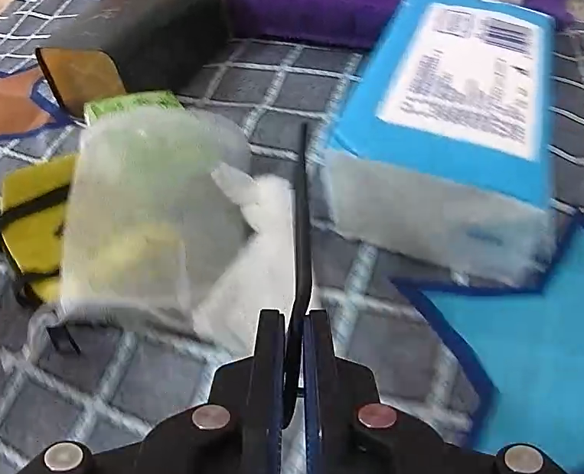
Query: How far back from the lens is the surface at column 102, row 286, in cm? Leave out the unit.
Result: 17.5
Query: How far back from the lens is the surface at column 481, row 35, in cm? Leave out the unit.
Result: 20.9
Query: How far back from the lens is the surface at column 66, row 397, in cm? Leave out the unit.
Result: 17.8
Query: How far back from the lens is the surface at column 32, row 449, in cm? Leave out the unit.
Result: 16.2
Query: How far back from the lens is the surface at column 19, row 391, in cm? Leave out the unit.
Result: 17.9
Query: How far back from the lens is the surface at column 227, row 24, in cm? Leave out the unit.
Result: 32.1
